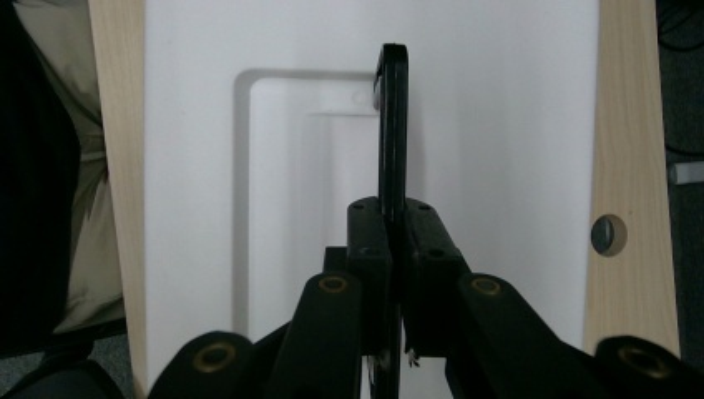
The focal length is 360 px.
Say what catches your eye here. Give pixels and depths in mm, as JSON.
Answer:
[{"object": "white lid", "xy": [498, 125], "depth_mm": 164}]

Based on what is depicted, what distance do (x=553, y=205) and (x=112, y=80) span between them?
36.5 cm

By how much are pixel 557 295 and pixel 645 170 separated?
0.369m

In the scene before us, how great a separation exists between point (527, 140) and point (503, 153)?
0.041ft

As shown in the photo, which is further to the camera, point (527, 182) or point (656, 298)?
point (656, 298)

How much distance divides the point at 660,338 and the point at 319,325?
0.554 meters

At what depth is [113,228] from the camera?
393 millimetres

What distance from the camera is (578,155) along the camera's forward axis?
0.548 ft

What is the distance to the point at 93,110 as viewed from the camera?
16.13 inches

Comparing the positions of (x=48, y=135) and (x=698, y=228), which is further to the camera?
(x=698, y=228)

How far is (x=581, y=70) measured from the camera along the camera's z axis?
6.54 inches

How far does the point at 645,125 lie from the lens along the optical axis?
0.422 m

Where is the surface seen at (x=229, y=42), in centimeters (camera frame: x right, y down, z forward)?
(-5.4, -7.1, 16.1)

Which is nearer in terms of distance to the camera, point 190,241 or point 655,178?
point 190,241

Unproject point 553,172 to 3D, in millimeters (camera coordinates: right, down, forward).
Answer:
(94, -13, 166)

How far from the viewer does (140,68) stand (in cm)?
32.8

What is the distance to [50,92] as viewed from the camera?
1.227 ft

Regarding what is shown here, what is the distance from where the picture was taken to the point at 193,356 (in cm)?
5.5
